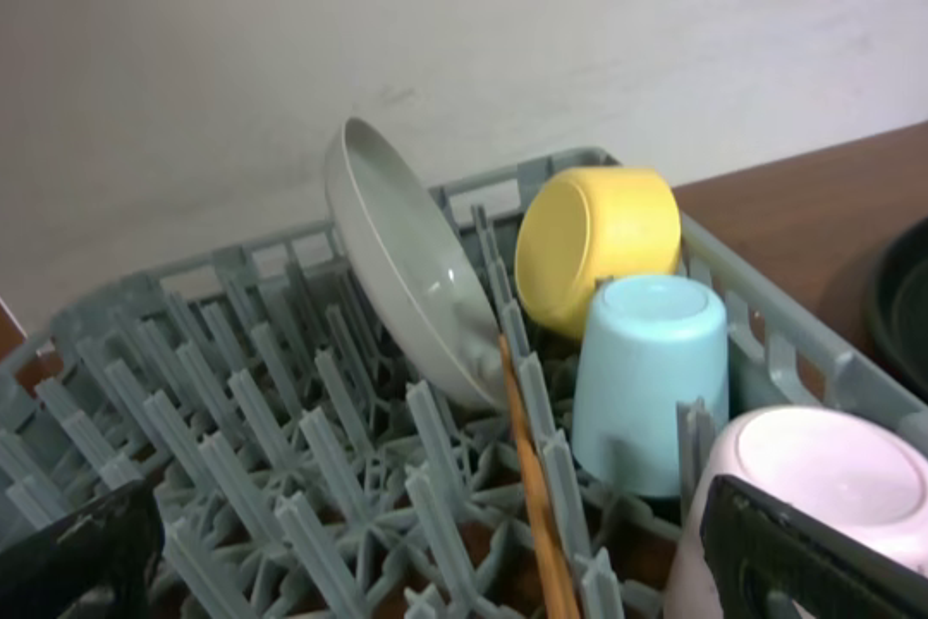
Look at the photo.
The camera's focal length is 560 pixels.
(1) Left or right of the gripper: the yellow bowl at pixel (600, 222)? Answer in JSON.
Solution: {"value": "right"}
(2) How far off is the yellow bowl from whoever took this picture in centimeters? Answer in JSON.
Solution: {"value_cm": 30.5}
